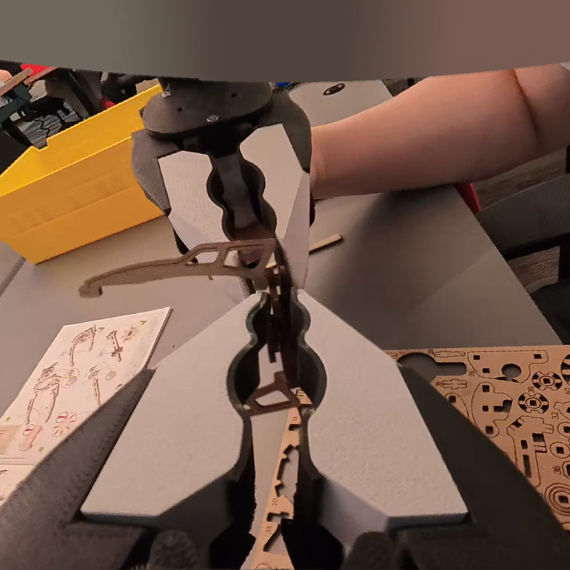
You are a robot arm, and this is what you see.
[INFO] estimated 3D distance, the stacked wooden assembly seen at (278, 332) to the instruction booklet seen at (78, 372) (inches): 11.2
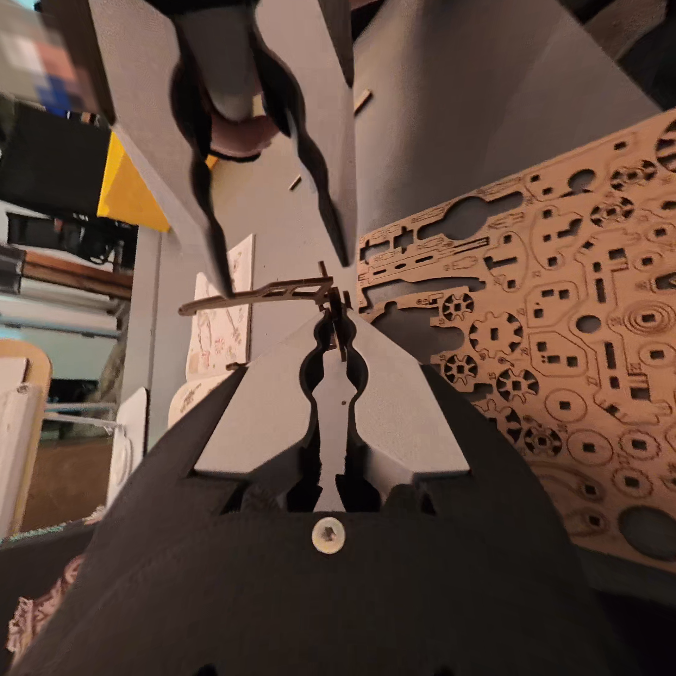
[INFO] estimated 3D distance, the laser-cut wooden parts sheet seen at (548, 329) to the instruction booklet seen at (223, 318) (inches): 12.1
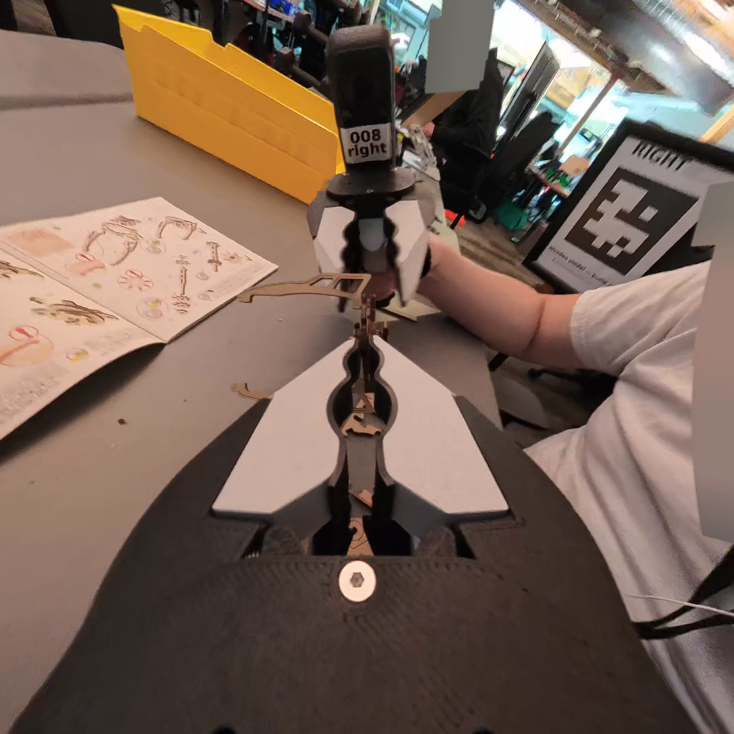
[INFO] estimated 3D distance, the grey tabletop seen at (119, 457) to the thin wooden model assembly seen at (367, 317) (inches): 5.9
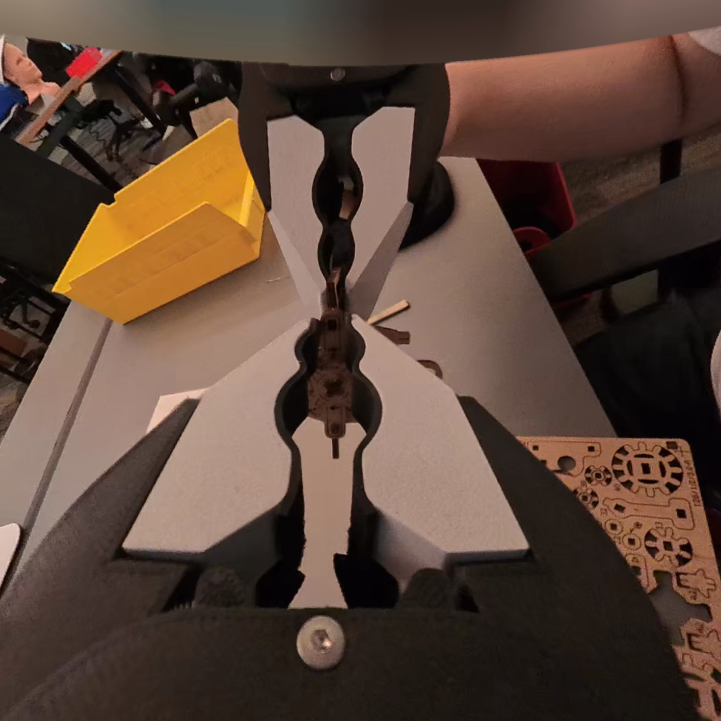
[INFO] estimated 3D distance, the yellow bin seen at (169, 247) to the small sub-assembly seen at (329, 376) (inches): 17.4
